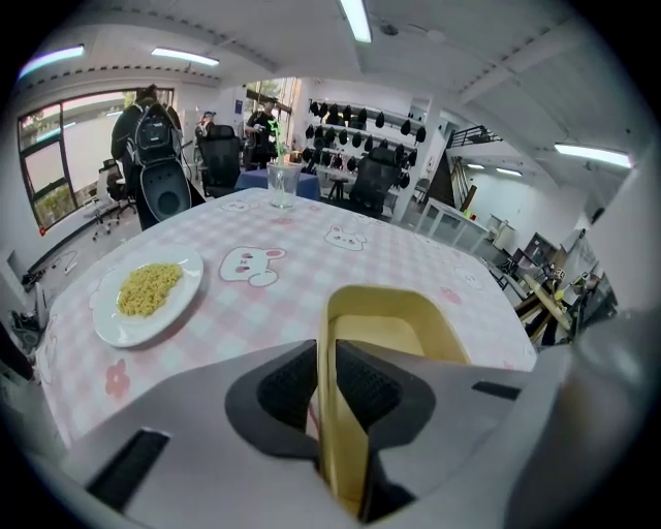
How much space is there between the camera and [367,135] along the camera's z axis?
2107 mm

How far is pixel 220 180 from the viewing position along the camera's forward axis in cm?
149.2

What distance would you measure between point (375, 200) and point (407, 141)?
71.22 inches

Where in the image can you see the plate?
(149,292)

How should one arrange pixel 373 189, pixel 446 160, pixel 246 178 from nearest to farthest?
pixel 246 178 < pixel 373 189 < pixel 446 160

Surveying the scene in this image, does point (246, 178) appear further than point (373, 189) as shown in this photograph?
No

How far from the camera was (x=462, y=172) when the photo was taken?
14.074 ft

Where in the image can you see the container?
(398,329)

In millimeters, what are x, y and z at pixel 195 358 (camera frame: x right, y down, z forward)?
(-112, 78, 95)

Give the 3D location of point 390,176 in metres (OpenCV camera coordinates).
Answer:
(0.673, -0.983, 1.516)

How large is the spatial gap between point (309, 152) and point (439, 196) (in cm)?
445.6

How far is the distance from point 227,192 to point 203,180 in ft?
1.001

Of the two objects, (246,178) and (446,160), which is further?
(446,160)

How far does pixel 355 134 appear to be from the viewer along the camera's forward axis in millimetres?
2096

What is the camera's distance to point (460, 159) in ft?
14.451

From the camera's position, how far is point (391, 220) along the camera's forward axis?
3.037 m

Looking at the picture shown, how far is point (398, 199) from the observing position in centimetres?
276.7

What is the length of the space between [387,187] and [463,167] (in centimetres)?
590.3

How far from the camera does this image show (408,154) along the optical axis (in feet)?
7.074
